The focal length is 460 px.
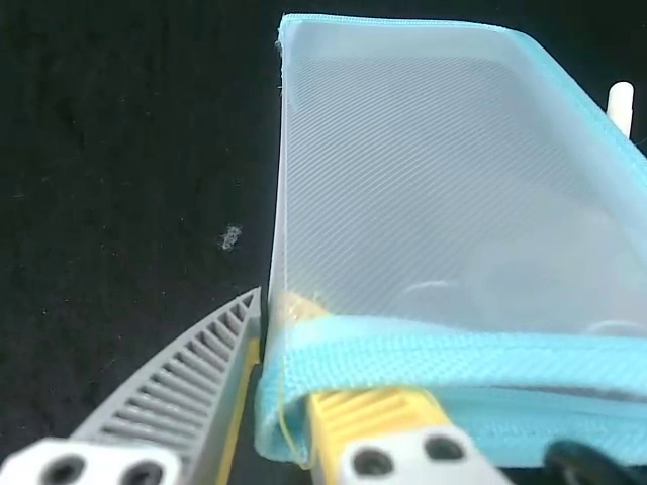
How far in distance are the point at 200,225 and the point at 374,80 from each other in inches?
4.75

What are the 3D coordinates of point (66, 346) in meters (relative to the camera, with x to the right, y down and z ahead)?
(-0.137, 0.061, 0.257)

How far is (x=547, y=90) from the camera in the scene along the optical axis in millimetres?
237

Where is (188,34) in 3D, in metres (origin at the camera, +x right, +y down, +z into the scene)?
(-0.067, -0.110, 0.251)

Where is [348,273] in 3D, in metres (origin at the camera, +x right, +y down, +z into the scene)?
(0.015, 0.015, 0.189)

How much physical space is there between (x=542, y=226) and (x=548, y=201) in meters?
0.015

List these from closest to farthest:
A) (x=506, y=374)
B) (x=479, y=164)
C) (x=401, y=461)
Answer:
(x=401, y=461), (x=506, y=374), (x=479, y=164)

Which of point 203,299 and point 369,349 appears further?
point 203,299

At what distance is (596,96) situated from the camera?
25.2cm

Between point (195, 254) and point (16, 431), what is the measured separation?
0.470 ft

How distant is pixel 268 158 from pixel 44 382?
0.177 metres

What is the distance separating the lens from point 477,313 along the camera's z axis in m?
0.184

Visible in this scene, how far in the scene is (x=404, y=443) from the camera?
7.7cm

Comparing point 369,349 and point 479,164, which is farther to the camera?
point 479,164

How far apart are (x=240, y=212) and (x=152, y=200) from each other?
0.160 feet

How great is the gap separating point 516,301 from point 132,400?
154 millimetres

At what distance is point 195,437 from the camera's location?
8.4 centimetres

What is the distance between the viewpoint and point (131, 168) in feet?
0.831

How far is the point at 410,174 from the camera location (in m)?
0.218

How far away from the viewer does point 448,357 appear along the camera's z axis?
0.101m

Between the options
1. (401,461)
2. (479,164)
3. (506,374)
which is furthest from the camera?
(479,164)

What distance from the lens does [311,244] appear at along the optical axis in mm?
196

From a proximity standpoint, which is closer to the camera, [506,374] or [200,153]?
[506,374]
